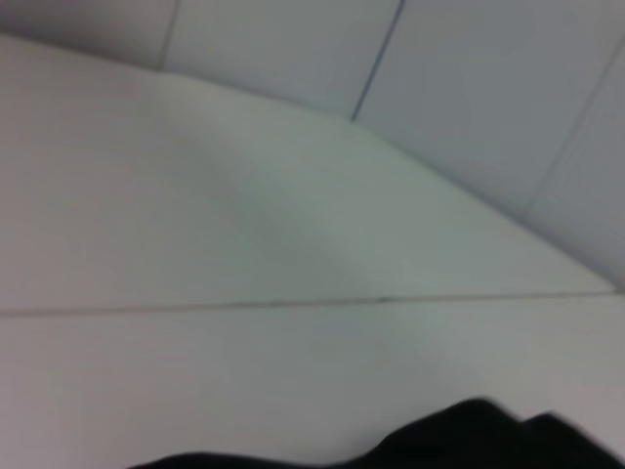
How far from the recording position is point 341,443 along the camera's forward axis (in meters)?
0.30

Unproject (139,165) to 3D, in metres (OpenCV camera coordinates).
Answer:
(-0.145, -0.063, 0.521)

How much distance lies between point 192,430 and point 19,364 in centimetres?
8.1

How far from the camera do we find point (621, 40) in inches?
31.01

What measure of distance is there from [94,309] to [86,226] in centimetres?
9.2

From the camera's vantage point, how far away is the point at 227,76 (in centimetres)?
95.0

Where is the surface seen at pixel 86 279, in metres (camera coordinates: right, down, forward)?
(-0.125, 0.024, 0.341)

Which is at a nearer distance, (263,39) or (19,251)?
(19,251)

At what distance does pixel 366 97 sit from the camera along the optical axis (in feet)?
3.56

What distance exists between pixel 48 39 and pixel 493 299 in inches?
24.82

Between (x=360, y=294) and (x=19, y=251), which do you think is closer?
(x=19, y=251)

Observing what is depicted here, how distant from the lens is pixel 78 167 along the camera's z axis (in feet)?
1.54

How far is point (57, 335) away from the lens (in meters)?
0.29

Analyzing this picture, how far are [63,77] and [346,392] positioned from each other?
508 millimetres

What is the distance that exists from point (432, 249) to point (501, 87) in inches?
16.12

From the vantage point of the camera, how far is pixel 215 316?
1.171 feet

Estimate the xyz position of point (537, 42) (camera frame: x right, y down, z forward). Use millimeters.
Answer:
(335, -283, 869)

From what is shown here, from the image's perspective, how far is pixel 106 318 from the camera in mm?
317

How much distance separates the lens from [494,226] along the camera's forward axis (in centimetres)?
81.1

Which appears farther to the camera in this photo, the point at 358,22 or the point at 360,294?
the point at 358,22

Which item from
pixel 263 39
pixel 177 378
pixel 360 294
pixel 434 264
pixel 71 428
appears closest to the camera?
pixel 71 428

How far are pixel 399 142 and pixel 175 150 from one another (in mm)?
546

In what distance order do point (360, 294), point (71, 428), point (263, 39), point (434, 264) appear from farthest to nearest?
point (263, 39)
point (434, 264)
point (360, 294)
point (71, 428)
